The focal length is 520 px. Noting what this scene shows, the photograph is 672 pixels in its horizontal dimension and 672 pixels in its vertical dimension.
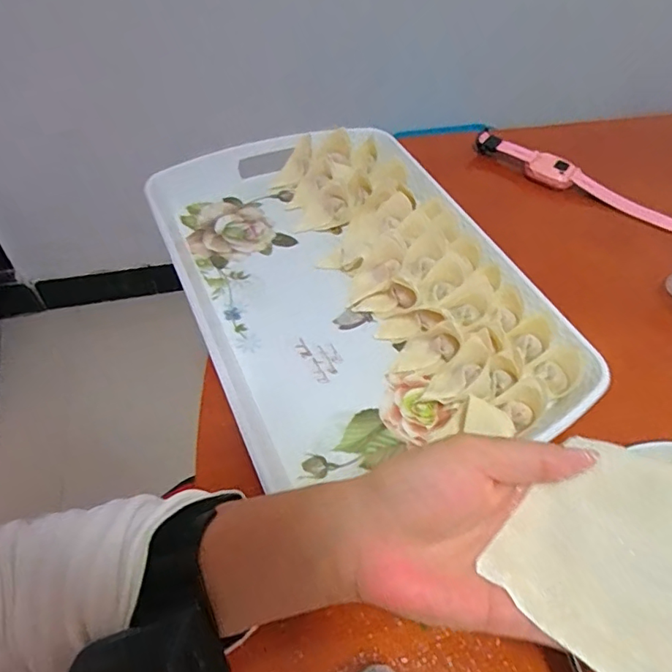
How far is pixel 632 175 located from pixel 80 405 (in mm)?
1637

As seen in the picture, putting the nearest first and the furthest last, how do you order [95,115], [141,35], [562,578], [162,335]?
[562,578] → [141,35] → [95,115] → [162,335]

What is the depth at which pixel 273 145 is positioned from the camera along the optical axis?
517 mm

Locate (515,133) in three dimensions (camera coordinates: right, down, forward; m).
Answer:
(0.204, -0.230, 0.588)

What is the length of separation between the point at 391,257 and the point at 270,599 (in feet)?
0.878

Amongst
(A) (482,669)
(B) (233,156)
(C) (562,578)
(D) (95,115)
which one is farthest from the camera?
(D) (95,115)

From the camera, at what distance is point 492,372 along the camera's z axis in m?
0.369

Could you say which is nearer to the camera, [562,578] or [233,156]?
[562,578]

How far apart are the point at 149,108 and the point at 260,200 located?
47.0cm

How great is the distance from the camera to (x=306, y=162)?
518 mm

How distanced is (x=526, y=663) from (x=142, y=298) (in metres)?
1.477

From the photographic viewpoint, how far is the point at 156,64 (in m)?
0.714

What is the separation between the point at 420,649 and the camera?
0.282 meters

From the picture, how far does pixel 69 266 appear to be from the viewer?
1.407m

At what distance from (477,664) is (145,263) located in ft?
4.479

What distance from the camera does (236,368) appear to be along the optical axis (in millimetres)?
386

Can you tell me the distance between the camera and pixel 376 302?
419 mm

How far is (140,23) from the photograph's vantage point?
59.6 centimetres

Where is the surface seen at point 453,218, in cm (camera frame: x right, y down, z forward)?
(9.9, -10.0, 43.8)

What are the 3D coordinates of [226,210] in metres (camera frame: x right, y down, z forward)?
(-0.104, -0.119, 0.492)

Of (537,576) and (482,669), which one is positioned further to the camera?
(482,669)

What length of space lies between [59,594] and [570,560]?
24.1cm

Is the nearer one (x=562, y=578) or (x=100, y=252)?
(x=562, y=578)
